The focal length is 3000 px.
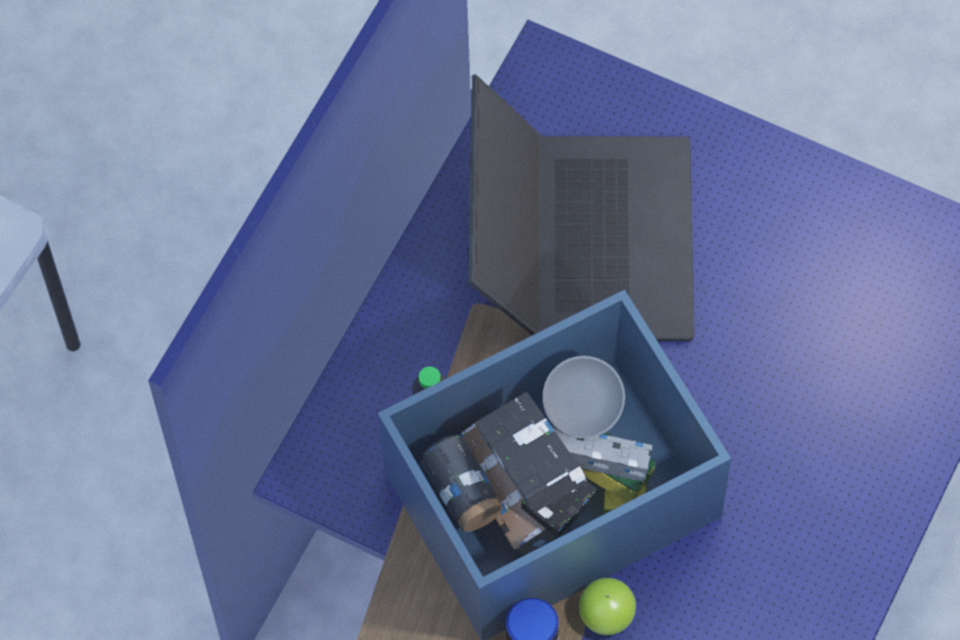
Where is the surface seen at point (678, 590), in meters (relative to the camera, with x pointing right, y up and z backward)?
(0.287, -0.391, -4.343)

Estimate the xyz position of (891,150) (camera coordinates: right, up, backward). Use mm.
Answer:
(781, 322, -5700)

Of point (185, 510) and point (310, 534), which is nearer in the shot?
point (185, 510)

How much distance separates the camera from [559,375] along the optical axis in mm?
4306

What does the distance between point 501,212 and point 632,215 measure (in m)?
0.236

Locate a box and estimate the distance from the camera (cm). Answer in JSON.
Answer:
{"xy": [531, 452], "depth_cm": 420.4}

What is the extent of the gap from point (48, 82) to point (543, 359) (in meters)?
1.799

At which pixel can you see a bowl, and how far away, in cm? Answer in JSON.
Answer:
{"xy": [583, 397], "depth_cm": 431.6}

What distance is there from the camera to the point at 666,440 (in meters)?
4.436

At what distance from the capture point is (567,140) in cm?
465.1

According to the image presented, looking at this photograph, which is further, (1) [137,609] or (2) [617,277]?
(1) [137,609]

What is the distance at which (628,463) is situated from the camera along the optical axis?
4.283 metres

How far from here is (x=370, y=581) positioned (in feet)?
17.520

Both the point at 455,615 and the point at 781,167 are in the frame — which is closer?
the point at 455,615

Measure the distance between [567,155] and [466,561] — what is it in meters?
0.792

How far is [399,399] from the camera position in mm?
4480

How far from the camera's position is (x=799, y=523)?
4385 millimetres

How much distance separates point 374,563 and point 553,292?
0.991 metres

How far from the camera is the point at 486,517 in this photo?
429.0 centimetres
